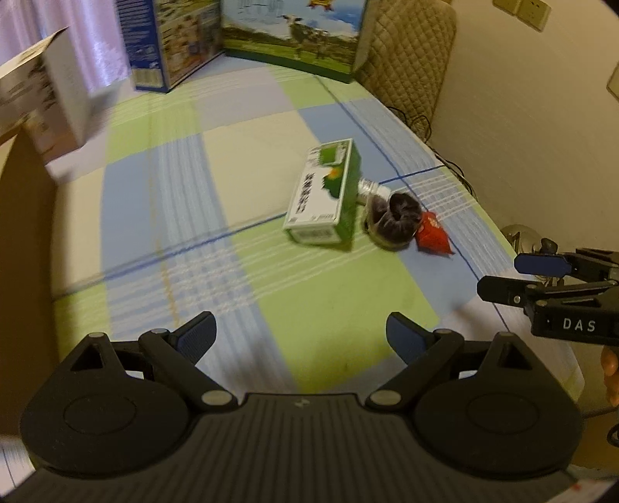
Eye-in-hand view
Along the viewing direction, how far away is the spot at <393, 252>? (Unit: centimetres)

Around 28.6 centimetres.

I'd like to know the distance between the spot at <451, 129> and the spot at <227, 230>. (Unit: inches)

Around 33.2 inches.

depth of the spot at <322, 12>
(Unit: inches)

Around 14.0 inches.

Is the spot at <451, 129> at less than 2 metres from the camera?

Yes.

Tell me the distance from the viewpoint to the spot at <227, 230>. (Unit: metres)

Around 0.282 metres.

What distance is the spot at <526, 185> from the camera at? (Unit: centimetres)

Around 62.5 centimetres.

